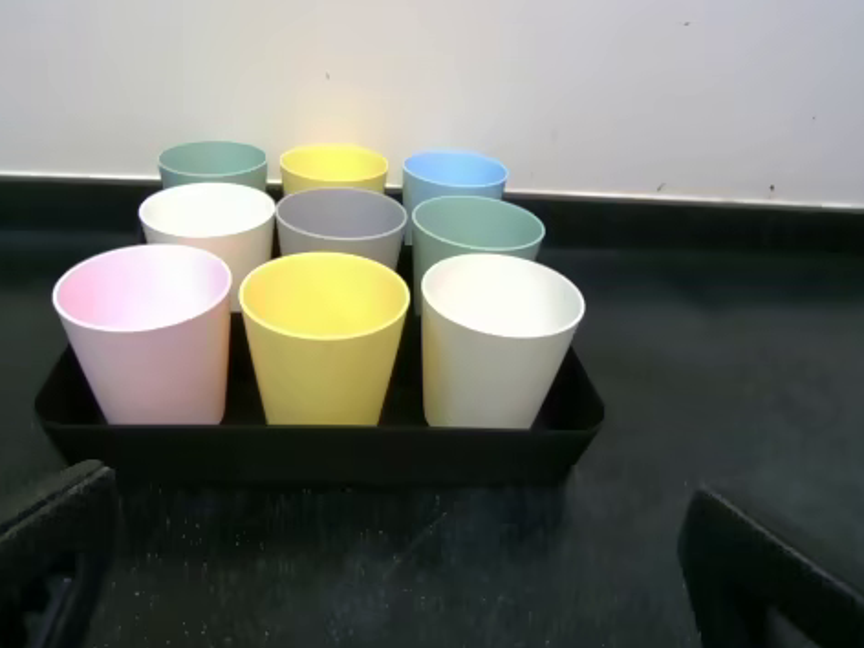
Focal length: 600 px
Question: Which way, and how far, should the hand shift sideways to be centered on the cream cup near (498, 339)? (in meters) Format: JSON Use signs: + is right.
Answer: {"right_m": 0.04}

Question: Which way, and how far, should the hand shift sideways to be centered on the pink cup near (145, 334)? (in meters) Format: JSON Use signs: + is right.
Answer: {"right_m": -0.10}

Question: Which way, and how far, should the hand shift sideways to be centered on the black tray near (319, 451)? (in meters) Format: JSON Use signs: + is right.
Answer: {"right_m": -0.03}

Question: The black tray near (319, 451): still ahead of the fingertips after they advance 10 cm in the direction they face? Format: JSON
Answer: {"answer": true}

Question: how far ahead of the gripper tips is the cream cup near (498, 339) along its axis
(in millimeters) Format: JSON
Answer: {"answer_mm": 152}

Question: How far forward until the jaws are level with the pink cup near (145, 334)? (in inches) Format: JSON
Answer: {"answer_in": 5}

